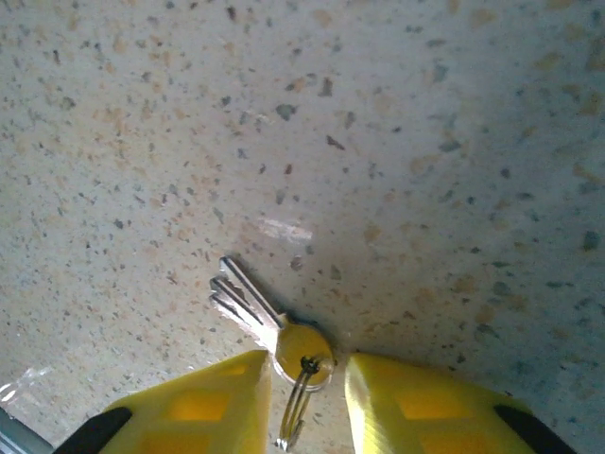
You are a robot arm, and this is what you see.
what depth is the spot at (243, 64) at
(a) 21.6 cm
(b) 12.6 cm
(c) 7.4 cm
c
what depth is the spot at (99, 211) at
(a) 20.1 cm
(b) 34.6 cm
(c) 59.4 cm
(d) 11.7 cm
d
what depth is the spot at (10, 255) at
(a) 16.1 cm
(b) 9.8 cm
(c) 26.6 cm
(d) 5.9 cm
a
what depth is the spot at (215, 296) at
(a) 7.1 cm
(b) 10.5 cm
b
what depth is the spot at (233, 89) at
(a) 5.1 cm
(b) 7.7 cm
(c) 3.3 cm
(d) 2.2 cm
b
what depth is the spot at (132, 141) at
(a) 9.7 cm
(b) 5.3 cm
a
